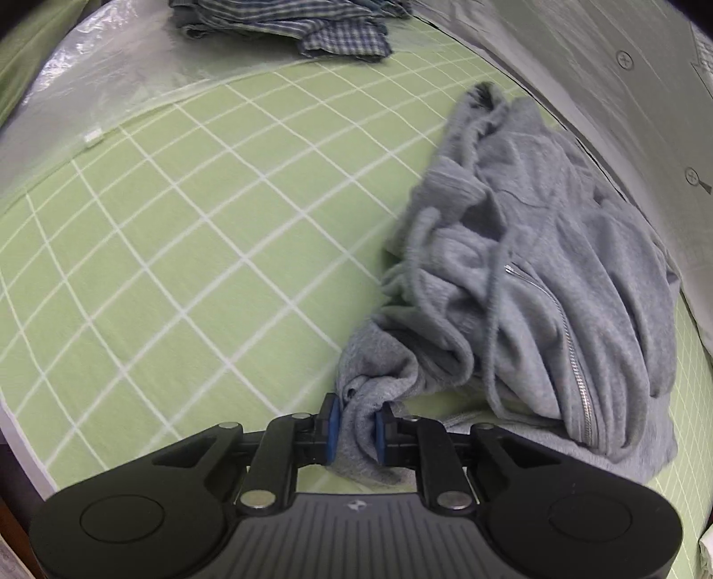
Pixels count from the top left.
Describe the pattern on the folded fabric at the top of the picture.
dark and light checks

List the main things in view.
A grey zip garment, a folded checked cloth, a green surface with white lines, clear plastic, a grey buttoned fabric and a black gripper.

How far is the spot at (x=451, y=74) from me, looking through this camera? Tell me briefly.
11.9 inches from the camera.

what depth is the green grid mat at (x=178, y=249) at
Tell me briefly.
Close to 6.7 inches.

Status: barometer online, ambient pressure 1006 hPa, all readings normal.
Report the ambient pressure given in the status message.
1006 hPa

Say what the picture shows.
A black gripper holds part of a crumpled grey zip garment on a green surface with white crossing lines, with a checked cloth and clear plastic nearby.

